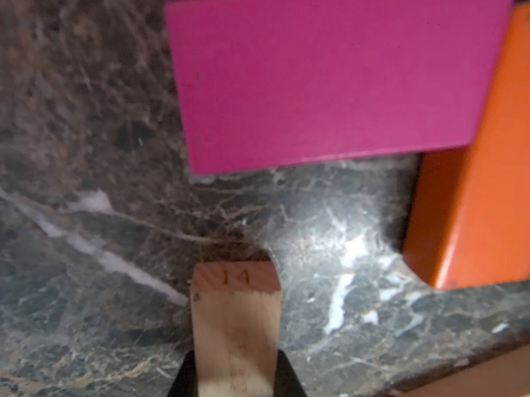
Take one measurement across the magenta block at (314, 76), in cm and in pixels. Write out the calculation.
Actual size ~ 6.0 cm
Endpoints: (177, 87), (495, 63)
Size in pixels = sqrt((495 - 177)**2 + (87 - 63)**2) = 319 px
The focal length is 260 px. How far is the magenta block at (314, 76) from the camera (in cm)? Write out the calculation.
Distance = focal length * actual size / size in pixels = 260 * 6.0 / 319 = 4.9 cm
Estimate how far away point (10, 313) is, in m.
0.088
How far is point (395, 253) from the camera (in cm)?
8.4
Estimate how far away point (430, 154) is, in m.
0.066
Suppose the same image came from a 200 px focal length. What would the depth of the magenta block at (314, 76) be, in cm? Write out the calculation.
Distance = focal length * actual size / size in pixels = 200 * 6.0 / 319 = 3.8 cm
